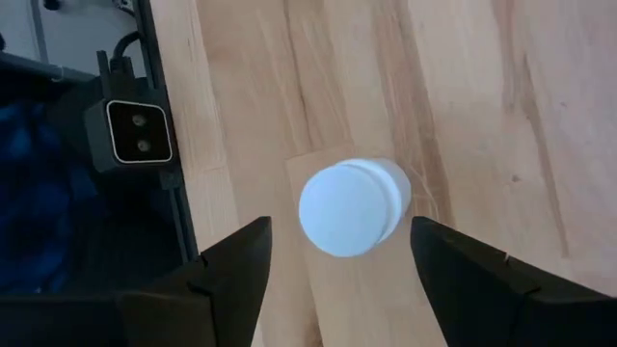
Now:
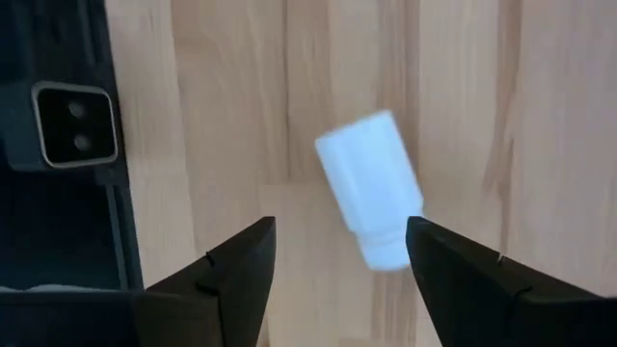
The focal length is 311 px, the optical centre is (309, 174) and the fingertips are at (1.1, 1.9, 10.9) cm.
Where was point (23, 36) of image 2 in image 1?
[103, 73]
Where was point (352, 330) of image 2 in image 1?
[397, 297]
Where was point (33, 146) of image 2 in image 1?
[107, 148]
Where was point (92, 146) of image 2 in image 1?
[151, 149]
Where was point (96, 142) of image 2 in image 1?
[155, 146]
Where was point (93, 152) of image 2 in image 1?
[153, 154]
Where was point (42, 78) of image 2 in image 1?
[114, 98]
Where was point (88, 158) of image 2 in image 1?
[150, 159]
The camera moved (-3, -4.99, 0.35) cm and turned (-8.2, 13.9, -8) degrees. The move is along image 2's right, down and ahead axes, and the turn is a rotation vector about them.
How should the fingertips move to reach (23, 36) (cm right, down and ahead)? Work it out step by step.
Same point in image 1: (103, 73)
Lens distortion: small
Corrected for the turn = (103, 73) rotated by (8.2, -13.9, 8) degrees = (-26, -55)
Parallax in y = -55 - 36 = -91 px
Pixels from centre = -55 - 174 = -229 px
Depth = (focal length × move down - pixels from centre × move ahead) / parallax = (311 × (-4.99) - (-229) × 0.35) / (-91) = (-1551.89 - (-80.15)) / (-91) = -1471.74 / (-91) = 16.2 cm
Right of the camera ≈ -15.1 cm
Down from the camera ≈ -7.3 cm
Offset = (right, down, depth) - fingertips = (-15.1, -7.3, 16.2) - (1.1, 1.9, 10.9) = (-16.2, -9.2, 5.3) cm
Is that point where the fingertips would close? no
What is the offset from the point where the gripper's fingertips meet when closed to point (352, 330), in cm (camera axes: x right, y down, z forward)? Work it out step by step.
Same point in image 1: (397, 297)
Lens distortion: small
Corrected for the turn = (397, 297) rotated by (8.2, -13.9, 8) degrees = (304, 250)
Parallax in y = 250 - 330 = -80 px
Pixels from centre = 250 - 174 = 76 px
Depth = (focal length × move down - pixels from centre × move ahead) / parallax = (311 × (-4.99) - 76 × 0.35) / (-80) = (-1551.89 - 26.6) / (-80) = -1578.49 / (-80) = 19.7 cm
Right of the camera = (x - centre x) × depth / focal length = (352 - 309) × 19.7 / 311 = 2.7 cm
Down from the camera = (y - centre y) × depth / focal length = (330 - 174) × 19.7 / 311 = 9.9 cm
Offset = (right, down, depth) - fingertips = (2.7, 9.9, 19.7) - (1.1, 1.9, 10.9) = (1.6, 8.0, 8.8) cm
Is that point where the fingertips would close? no
